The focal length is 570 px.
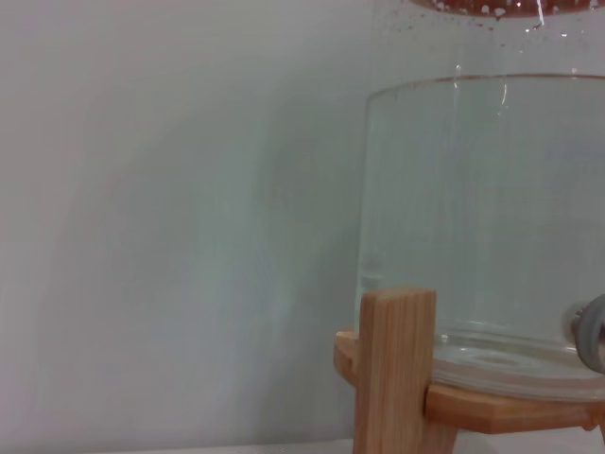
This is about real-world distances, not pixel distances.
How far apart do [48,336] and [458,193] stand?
273 millimetres

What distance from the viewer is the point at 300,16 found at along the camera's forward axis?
0.395 m

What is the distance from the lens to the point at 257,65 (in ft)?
1.281

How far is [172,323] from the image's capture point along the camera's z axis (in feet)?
1.278

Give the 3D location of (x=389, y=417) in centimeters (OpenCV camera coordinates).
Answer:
(3.7, 7.5, 23.0)

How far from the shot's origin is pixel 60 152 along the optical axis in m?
0.366

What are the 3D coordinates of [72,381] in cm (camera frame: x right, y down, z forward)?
(-14.6, 9.9, 37.8)

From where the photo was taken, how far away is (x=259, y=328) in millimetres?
404

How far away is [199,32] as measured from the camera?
15.00 inches

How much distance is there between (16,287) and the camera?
36.7cm

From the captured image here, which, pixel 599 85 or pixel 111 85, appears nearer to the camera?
pixel 599 85

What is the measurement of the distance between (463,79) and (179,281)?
0.228 meters

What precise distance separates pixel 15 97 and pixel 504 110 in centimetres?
28.6

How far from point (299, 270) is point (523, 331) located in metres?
0.186

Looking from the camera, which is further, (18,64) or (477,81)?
(18,64)

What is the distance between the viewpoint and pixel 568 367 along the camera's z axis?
24.1cm

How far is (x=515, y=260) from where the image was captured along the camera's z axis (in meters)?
0.247

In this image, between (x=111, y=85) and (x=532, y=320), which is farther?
(x=111, y=85)

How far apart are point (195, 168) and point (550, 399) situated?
0.252 meters

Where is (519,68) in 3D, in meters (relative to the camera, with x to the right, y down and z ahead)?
(0.094, -0.068, 0.244)

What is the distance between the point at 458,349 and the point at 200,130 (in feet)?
0.724
